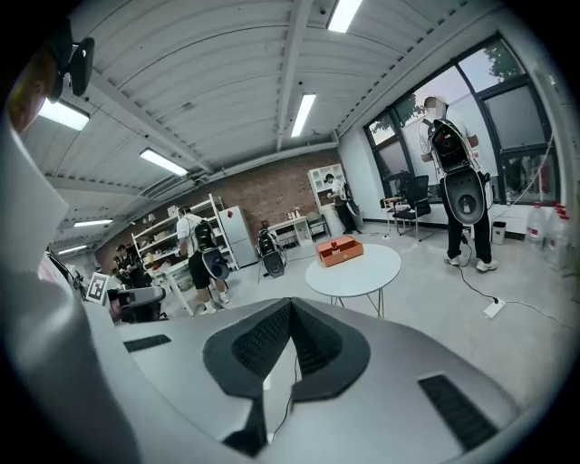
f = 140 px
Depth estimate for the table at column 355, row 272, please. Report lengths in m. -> 0.59 m
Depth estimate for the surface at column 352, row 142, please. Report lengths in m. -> 3.12 m
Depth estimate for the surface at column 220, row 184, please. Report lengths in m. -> 3.63 m
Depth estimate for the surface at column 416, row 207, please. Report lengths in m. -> 1.63 m
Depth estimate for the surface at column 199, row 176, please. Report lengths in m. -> 3.21 m
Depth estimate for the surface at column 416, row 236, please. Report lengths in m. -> 1.72 m
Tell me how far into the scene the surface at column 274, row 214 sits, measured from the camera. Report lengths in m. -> 3.89 m
